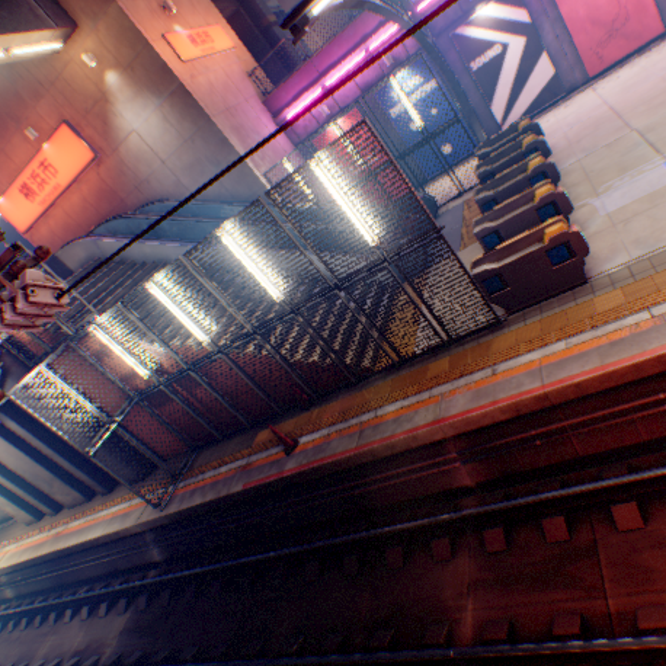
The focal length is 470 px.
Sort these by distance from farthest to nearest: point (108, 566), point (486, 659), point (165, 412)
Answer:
point (108, 566)
point (165, 412)
point (486, 659)

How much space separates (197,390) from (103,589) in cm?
652

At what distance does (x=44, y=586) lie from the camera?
18.2 m

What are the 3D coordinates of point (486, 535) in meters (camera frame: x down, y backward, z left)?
(3.27, -7.53, -2.51)

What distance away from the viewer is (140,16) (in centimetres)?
1630

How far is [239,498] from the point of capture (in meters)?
11.8

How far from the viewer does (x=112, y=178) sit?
2001 centimetres

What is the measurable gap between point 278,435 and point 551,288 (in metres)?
6.89

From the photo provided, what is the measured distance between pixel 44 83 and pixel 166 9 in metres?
5.46

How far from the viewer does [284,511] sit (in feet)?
36.6

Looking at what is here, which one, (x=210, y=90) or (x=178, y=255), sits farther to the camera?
(x=210, y=90)

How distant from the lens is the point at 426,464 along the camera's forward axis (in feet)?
29.8

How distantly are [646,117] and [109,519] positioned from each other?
1992 centimetres

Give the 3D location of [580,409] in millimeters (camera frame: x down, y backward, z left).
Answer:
(1240, -7395, -4076)

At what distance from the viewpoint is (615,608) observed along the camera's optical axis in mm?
5747

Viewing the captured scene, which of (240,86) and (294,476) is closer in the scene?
(294,476)

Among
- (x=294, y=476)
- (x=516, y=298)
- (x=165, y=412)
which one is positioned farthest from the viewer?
(x=165, y=412)

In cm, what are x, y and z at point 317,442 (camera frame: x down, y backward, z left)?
(248, -1081, 31)

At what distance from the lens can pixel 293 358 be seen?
11470 millimetres

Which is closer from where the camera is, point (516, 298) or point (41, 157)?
point (516, 298)

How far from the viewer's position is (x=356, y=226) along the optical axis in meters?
8.77

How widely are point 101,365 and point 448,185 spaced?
47.0 ft

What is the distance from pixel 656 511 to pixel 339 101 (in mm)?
18761
